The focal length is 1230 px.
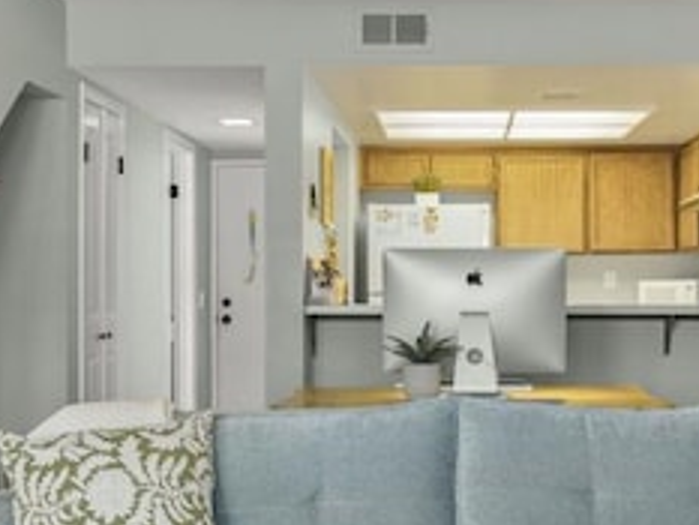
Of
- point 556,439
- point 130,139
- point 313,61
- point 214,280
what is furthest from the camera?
point 214,280

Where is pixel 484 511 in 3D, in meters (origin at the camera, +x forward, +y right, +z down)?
(2.93, 0.33, 0.60)

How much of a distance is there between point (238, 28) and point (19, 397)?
77.8 inches

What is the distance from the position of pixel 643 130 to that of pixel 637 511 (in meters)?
4.85

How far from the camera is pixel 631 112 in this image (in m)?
6.70

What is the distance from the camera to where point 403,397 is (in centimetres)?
436

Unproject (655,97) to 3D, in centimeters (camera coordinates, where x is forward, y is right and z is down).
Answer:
(626, 158, -85)

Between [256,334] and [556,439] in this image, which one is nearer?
[556,439]

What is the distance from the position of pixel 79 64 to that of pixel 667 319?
300cm

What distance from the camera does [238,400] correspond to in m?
9.49

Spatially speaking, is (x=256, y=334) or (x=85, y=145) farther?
(x=256, y=334)

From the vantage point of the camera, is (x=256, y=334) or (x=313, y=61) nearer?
(x=313, y=61)

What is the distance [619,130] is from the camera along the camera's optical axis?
7.37m

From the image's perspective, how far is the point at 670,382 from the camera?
593 centimetres

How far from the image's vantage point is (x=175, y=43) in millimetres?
5793

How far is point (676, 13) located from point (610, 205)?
2759 millimetres

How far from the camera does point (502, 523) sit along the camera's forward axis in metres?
2.91

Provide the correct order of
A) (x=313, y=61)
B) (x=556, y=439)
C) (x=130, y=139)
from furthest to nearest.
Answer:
(x=130, y=139)
(x=313, y=61)
(x=556, y=439)

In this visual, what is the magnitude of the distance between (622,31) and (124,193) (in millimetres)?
2957

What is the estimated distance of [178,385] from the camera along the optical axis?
28.7 ft

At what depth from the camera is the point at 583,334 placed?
5.96 meters

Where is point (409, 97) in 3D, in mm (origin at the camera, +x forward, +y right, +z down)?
(6471, 321, -864)

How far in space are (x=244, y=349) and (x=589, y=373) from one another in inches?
156
